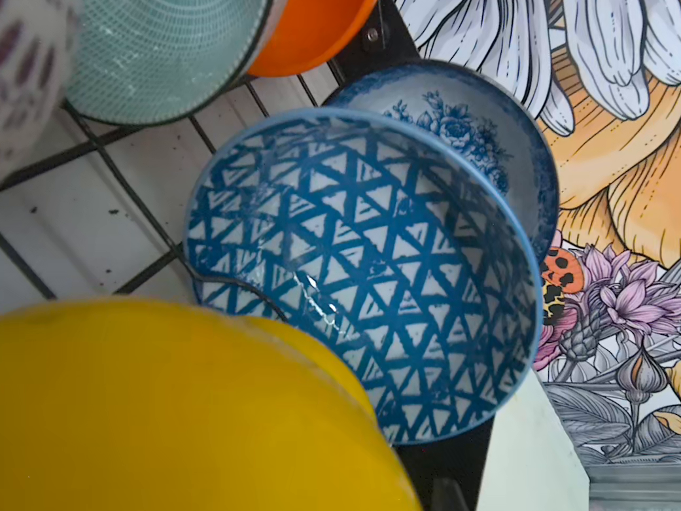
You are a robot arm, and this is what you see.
The distance from the camera to point (333, 215) is 7.1 in.
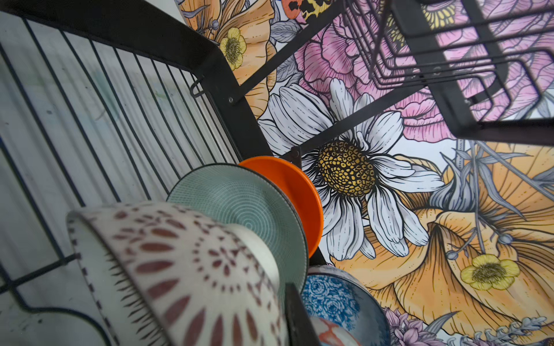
The distance from the camera to point (180, 189) is 5.5 in.
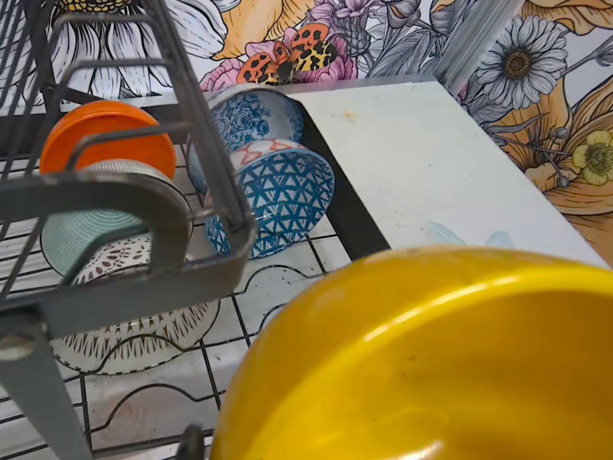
The distance from the camera to point (230, 128) is 15.9 in.
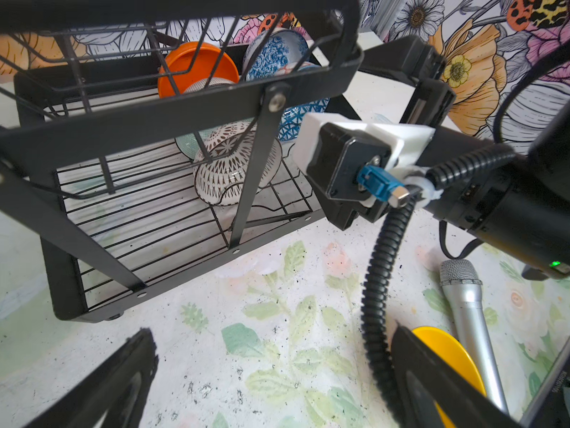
The distance from the camera to point (167, 288) is 10.3 in.
